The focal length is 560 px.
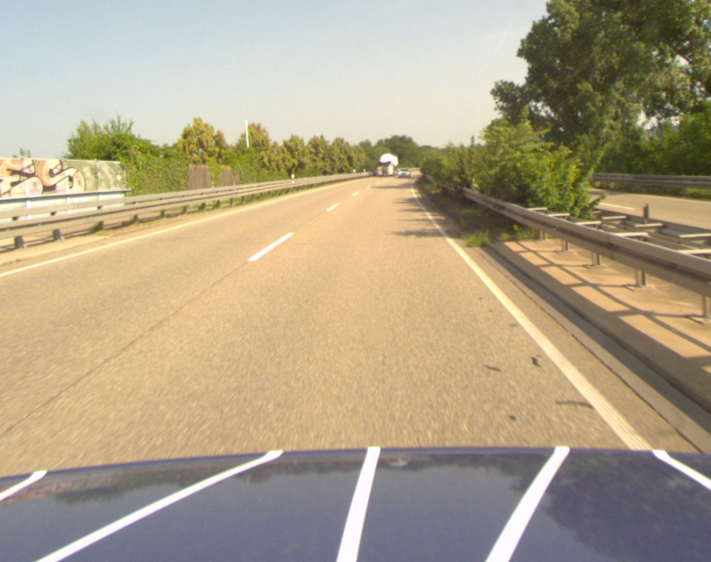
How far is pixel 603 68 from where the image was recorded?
69645mm

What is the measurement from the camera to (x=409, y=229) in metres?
14.9

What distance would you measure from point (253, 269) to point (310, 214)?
36.3 feet

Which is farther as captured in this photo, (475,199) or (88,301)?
(475,199)

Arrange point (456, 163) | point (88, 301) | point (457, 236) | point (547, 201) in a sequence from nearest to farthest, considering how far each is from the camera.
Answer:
point (88, 301)
point (547, 201)
point (457, 236)
point (456, 163)

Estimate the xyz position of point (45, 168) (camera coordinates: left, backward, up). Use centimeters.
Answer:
(936, -1684, 346)

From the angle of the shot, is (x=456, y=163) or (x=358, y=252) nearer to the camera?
(x=358, y=252)

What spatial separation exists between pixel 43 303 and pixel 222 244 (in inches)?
213

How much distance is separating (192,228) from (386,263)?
29.5ft

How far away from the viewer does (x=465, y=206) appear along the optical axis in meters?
18.5

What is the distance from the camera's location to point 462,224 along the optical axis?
14010 millimetres

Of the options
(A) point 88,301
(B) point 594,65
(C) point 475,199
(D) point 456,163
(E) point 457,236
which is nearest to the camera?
(A) point 88,301

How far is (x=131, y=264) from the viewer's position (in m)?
10.5

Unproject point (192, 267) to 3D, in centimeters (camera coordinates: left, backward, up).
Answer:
(291, -1021, 31)

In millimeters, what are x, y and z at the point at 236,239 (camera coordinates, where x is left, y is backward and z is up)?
(2880, -13730, 1071)

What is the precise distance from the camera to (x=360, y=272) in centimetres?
909

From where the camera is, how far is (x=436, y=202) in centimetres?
2373

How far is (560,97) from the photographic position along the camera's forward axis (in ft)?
235

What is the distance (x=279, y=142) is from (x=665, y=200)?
5972 cm

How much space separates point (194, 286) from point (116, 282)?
4.64 feet

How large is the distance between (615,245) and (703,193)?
16598mm

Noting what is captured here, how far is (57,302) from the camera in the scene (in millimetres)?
7706

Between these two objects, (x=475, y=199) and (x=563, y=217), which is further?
(x=475, y=199)
